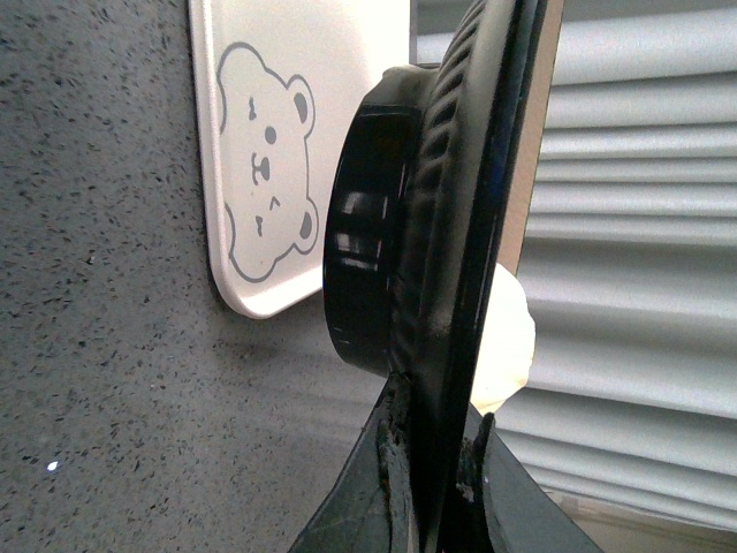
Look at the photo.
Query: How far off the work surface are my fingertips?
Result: 10.9 cm
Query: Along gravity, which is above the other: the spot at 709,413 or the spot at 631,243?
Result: the spot at 709,413
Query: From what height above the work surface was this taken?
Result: 13.2 cm
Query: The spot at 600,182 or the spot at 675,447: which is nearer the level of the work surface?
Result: the spot at 600,182
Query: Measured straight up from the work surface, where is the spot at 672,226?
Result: 26.3 cm
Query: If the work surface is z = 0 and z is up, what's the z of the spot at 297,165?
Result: 0.0 cm
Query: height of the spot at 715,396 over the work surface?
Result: 32.3 cm
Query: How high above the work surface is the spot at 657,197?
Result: 24.7 cm
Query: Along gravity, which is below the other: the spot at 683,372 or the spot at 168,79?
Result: the spot at 168,79
